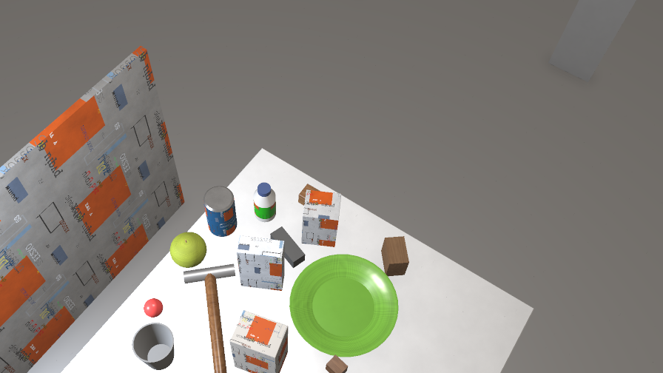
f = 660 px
The box seen at (261, 263) has a depth from the camera of 1.35 m.
From the lens, the spot at pixel (546, 124) is about 2.57 m away.
When the spot at pixel (97, 203) and the bottle seen at (264, 203) are compared by camera distance, the farther is the spot at pixel (97, 203).
The range from the camera to the can seen at (220, 211) is 1.42 m.
The distance from the camera to the spot at pixel (301, 288) is 1.45 m.
The distance from the camera to the spot at pixel (308, 325) is 1.41 m.
Seen from the camera, the spot at pixel (304, 224) lies at a depth of 1.45 m.
